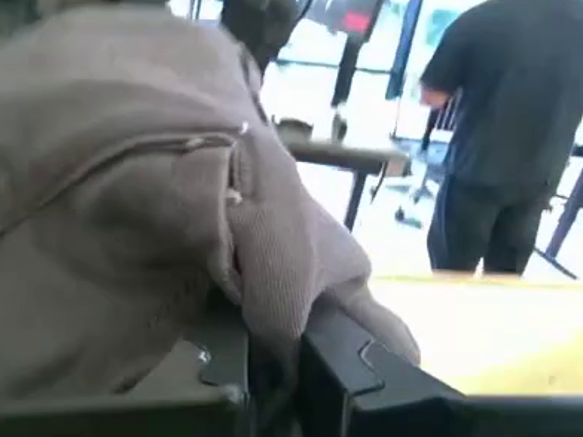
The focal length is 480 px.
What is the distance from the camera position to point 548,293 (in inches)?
18.50

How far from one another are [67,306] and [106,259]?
12mm

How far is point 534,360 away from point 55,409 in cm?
51.7

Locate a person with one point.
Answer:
[524, 112]

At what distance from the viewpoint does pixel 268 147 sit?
0.315ft

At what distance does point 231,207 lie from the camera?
0.291ft

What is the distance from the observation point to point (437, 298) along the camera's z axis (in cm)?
43.2

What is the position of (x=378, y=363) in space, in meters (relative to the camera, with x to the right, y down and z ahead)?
(0.012, 0.020, 0.069)

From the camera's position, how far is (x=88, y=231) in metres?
0.09

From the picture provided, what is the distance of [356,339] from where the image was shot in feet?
0.25

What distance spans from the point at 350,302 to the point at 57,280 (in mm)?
59

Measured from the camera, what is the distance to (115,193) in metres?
0.09

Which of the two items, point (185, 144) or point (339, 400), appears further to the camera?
point (185, 144)

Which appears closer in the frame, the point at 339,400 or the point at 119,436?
the point at 119,436

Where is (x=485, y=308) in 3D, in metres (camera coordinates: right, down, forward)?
(0.168, 0.079, 0.452)

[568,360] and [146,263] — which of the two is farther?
[568,360]

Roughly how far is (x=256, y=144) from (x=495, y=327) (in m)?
0.42

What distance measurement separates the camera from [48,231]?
93mm
